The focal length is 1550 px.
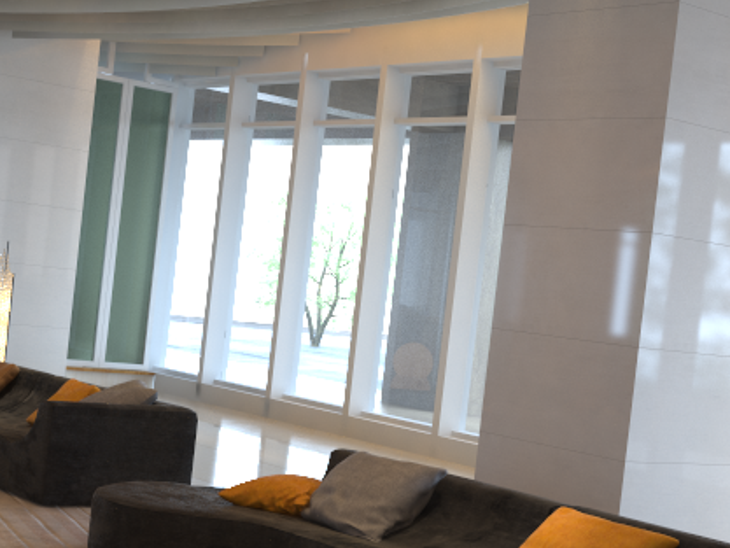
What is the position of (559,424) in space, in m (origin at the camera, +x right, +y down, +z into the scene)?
(1.10, 0.85, 8.73)

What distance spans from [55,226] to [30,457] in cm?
817

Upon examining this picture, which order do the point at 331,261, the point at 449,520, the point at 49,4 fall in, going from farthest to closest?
the point at 331,261 → the point at 49,4 → the point at 449,520

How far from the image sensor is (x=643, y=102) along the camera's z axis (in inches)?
333

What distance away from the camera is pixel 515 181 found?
9260mm

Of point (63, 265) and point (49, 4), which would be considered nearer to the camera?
point (49, 4)

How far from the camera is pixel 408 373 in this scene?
14.3 m

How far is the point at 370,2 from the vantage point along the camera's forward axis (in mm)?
12282

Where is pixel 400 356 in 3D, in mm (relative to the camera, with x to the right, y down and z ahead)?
(329, 766, 14460)

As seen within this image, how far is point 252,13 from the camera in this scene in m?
13.6

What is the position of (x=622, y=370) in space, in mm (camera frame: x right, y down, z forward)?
(1401, 523, 8367)

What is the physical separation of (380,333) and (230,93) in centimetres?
370

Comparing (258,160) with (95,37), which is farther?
(258,160)

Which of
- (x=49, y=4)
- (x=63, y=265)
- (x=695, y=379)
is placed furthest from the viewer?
(x=63, y=265)

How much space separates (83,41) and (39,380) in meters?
7.02

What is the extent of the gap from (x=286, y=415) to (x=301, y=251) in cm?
168

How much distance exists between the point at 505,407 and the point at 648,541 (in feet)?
11.2

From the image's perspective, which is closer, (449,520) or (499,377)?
(449,520)

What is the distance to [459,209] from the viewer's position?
535 inches

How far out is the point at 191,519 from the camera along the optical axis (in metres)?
6.87

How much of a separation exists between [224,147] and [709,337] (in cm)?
918

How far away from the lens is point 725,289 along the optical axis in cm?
866

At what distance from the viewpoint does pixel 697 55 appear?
8.41m
